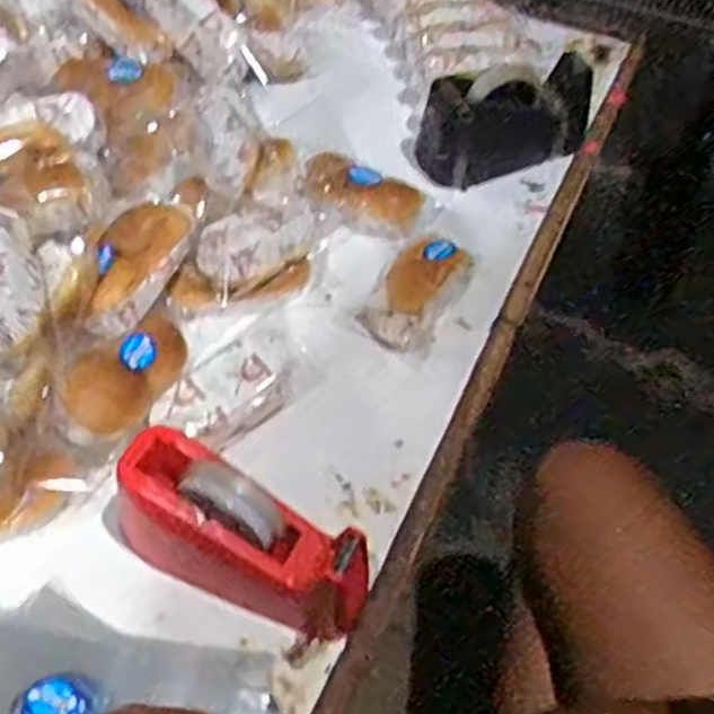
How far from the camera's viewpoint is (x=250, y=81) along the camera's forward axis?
37.81 inches

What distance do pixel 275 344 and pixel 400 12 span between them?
1.761ft

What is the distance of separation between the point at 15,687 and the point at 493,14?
3.048 feet

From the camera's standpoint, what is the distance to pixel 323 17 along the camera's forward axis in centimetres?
110.9

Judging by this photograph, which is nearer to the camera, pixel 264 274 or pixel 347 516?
pixel 347 516

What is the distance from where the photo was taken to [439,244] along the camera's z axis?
83.2cm

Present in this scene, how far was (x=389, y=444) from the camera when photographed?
2.413 ft

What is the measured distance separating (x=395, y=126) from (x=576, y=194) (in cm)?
27.5

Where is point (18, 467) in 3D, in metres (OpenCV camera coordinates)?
(-0.268, 0.088, 0.636)

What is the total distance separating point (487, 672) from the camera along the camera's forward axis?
2.017ft

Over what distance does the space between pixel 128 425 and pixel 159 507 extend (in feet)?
0.310

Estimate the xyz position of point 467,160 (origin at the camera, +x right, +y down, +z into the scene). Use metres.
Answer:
(0.127, -0.225, 0.930)

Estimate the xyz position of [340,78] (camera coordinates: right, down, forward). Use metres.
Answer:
(-0.023, -0.381, 1.102)

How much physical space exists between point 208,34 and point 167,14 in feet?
0.211

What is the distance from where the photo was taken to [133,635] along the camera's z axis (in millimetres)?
621

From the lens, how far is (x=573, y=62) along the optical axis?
90.0 cm

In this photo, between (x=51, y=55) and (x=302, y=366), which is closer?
(x=302, y=366)

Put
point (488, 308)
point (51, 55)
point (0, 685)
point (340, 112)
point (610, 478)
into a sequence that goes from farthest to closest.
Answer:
point (340, 112) → point (51, 55) → point (488, 308) → point (610, 478) → point (0, 685)

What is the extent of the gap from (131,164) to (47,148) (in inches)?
4.00

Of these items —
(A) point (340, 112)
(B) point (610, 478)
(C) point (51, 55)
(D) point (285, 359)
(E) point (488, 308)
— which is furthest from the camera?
(A) point (340, 112)

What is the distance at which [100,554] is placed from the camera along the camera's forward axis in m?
0.654

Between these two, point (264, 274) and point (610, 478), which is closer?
point (610, 478)

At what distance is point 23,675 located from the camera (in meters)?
0.586
